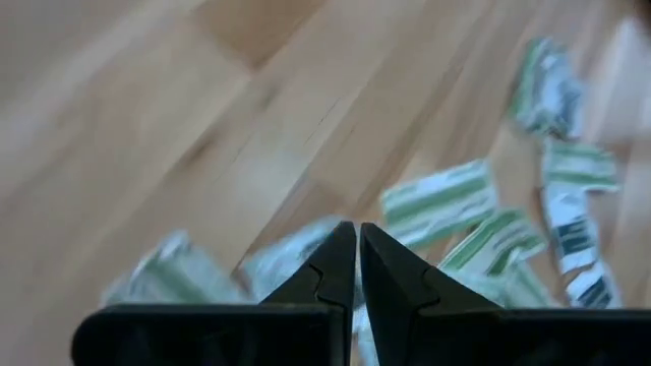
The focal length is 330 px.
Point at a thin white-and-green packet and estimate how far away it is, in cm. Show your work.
Position in the image: (434, 204)
Opposite edges: (431, 176), (450, 235)
Size in the image = √((450 − 431)² + (235 − 176)²) = 62 px
True size ≈ 3.4 cm
Depth = focal length × true size ÷ size in the image = 330 × 3.4 ÷ 62 = 18.1 cm
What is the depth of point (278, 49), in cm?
15.7
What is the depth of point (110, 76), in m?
0.13
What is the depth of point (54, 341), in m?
0.11
